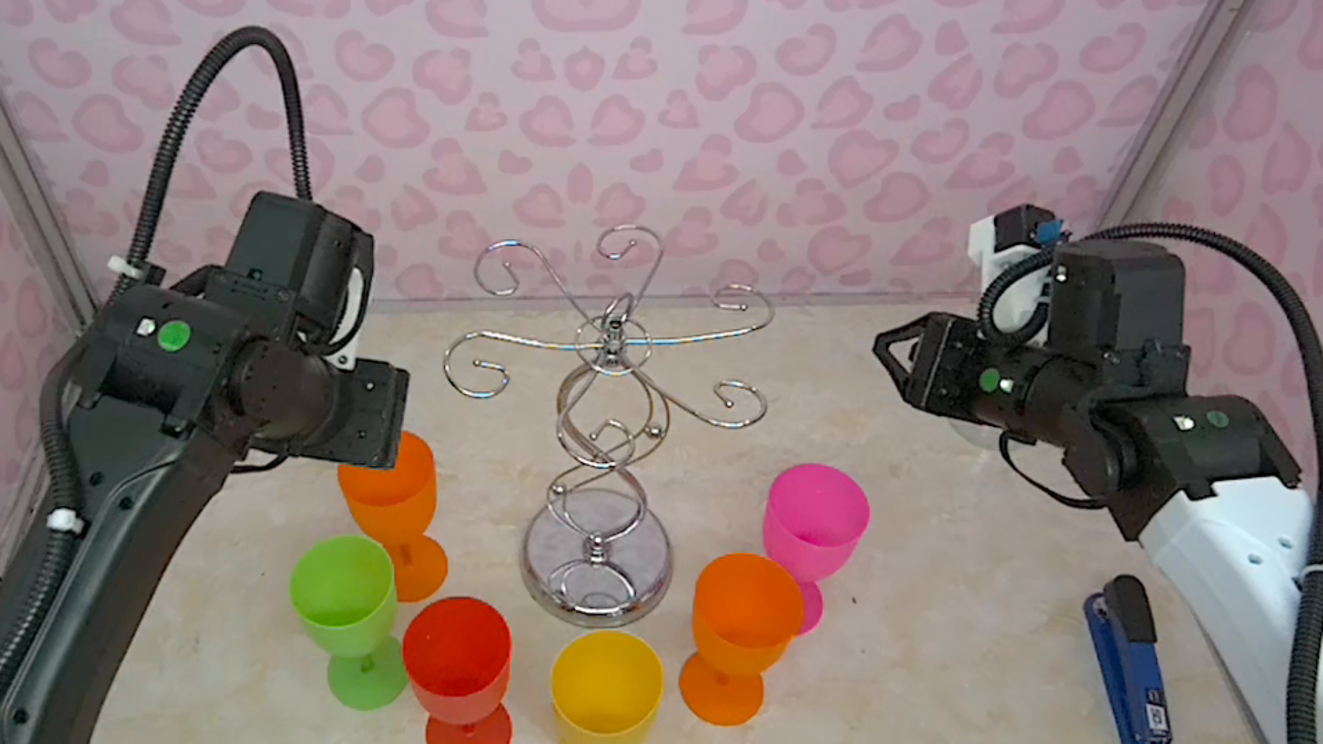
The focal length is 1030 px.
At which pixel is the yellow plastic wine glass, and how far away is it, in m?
(607, 686), 0.814 m
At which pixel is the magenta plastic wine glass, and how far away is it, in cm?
(814, 517), 89.7 cm
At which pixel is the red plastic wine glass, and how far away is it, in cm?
(465, 654), 79.5 cm
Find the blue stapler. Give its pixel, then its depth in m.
(1123, 617), 0.920 m
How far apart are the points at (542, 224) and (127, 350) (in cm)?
74.3
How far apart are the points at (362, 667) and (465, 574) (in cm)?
13.4
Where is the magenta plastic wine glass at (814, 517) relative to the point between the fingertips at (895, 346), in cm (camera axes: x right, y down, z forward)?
-3.0, 14.4, 11.3
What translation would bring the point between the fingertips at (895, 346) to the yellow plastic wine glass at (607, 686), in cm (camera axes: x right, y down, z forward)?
-21.6, 26.6, 2.9
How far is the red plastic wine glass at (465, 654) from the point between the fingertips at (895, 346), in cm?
40.3
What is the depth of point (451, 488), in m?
1.068
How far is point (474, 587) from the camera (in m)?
0.994
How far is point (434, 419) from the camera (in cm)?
111.6
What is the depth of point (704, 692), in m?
0.926
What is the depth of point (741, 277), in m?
1.248
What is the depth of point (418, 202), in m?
1.154
